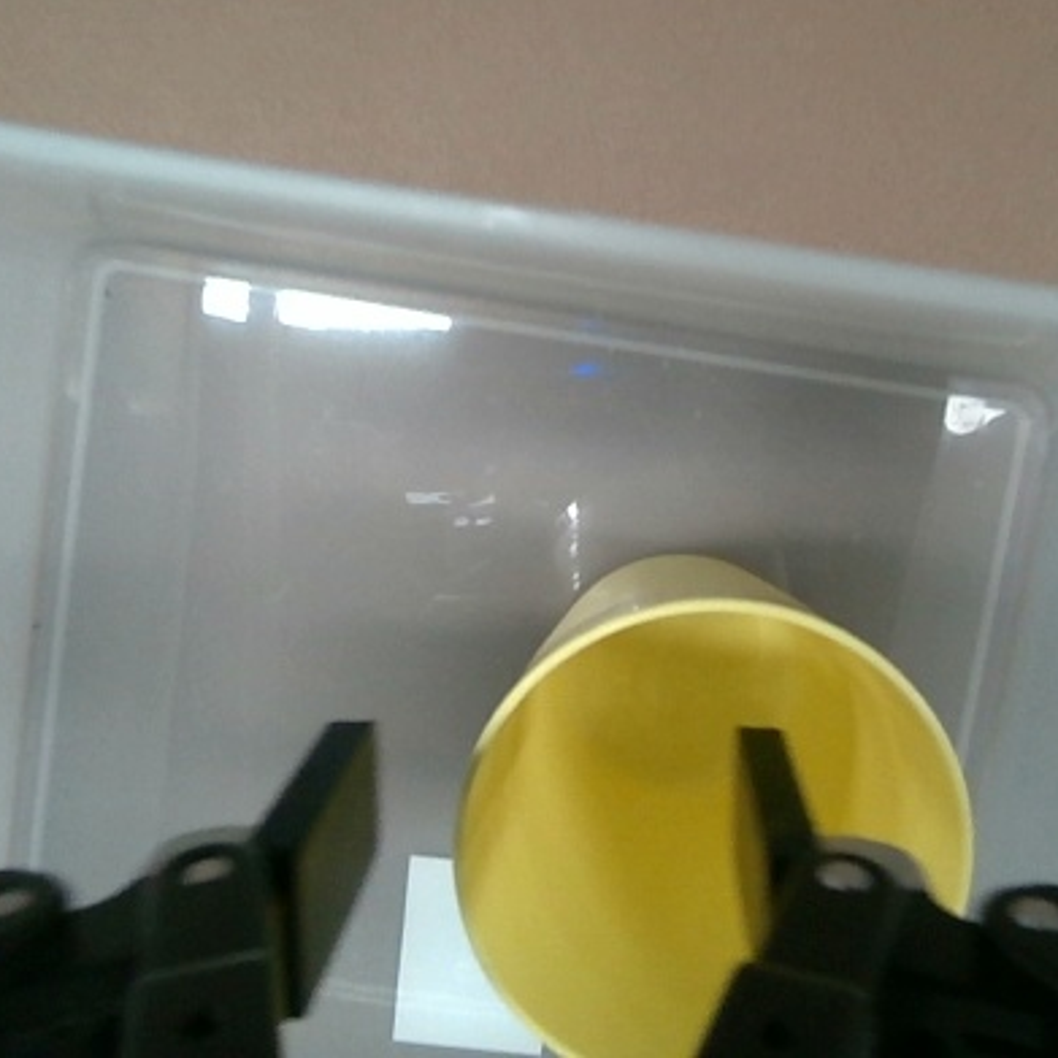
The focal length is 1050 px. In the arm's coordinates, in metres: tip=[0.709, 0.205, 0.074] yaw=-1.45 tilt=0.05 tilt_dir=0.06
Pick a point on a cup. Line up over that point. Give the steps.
Cup: pixel (669, 894)
Going straight down, the gripper lands at: (572, 693)
Offset right in the picture ≈ 0.019 m
Offset up in the picture ≈ -0.031 m
Picture right, in the arm's axes = (cos(yaw), sin(yaw)) = (cos(-1.45), sin(-1.45)) = (0.121, -0.993)
Picture up, in the arm's axes = (-sin(yaw), cos(yaw)) = (0.993, 0.121)
Move = offset right × picture right + offset up × picture up = 0.019 × (0.121, -0.993) + (-0.031) × (0.993, 0.121) = (-0.028, -0.023) m
Goal = tip + move = (0.709, 0.205) + (-0.028, -0.023) = (0.681, 0.182) m
Length of the move = √((-0.028)² + (-0.023)²) = 0.036 m
Lined up before moving (within 0.02 m)? 0.036 ≥ 0.02, so no
